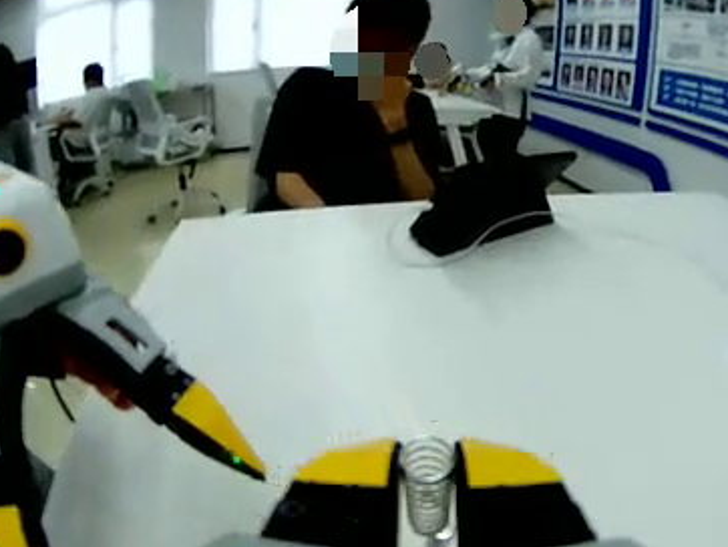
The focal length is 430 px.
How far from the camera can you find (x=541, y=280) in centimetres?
44.4

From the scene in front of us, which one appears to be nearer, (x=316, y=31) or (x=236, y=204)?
(x=236, y=204)

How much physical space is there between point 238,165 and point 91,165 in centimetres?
156.4

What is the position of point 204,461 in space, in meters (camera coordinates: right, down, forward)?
(-0.110, 0.125, 0.250)

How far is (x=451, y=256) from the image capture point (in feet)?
1.657

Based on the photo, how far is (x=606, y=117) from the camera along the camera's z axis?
8.300 feet

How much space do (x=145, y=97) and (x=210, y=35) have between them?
2.164m

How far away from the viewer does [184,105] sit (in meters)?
4.018

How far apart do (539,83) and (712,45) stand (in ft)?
6.402

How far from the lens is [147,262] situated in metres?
2.261

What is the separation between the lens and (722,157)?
5.208 feet

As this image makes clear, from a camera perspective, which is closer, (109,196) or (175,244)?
(175,244)

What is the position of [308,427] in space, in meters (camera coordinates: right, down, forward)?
(-0.041, 0.107, 0.280)

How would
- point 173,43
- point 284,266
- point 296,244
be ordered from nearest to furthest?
point 284,266 → point 296,244 → point 173,43

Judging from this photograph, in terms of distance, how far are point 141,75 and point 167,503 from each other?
4.891 metres

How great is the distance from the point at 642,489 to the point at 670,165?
2587 mm

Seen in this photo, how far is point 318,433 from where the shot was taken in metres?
0.276

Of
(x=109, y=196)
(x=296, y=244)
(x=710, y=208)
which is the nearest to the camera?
(x=296, y=244)

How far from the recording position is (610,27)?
2.237 m

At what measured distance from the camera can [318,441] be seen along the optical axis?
0.885 feet

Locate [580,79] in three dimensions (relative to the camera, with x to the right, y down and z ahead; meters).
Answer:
(1.642, -1.506, 2.720)

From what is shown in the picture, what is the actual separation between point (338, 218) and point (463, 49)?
4348 millimetres
